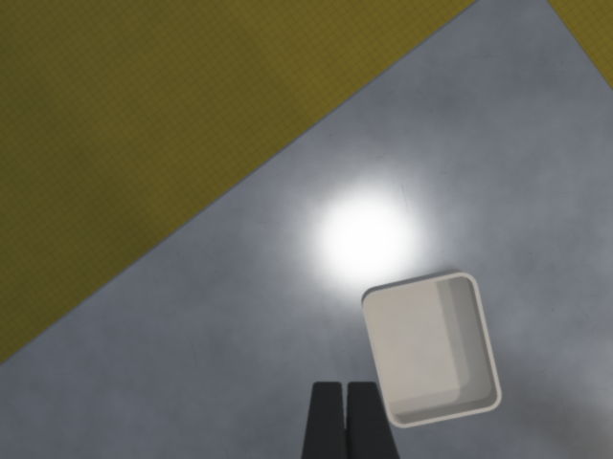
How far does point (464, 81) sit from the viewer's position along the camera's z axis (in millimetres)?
399

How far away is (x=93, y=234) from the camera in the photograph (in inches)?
46.90

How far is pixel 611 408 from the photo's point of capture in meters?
0.409

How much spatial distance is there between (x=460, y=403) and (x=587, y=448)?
0.341 ft

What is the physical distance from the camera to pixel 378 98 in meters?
0.403

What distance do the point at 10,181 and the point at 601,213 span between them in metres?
1.189

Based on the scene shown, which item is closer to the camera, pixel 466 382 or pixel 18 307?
pixel 466 382

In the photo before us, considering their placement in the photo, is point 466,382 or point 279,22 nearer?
point 466,382

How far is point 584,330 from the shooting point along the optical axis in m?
0.406

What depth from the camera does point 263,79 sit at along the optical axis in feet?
3.763

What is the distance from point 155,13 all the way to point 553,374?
106.8cm

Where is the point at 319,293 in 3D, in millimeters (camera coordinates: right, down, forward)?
(10, 49, 415)

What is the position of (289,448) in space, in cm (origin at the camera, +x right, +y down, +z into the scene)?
(-1.3, 17.4, 42.5)

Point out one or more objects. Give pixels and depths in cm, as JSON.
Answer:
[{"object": "tray", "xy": [431, 348], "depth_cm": 41.0}]

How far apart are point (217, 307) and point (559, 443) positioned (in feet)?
0.932

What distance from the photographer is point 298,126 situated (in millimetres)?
1149

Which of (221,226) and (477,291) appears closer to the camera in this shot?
(477,291)

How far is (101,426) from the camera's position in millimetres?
433
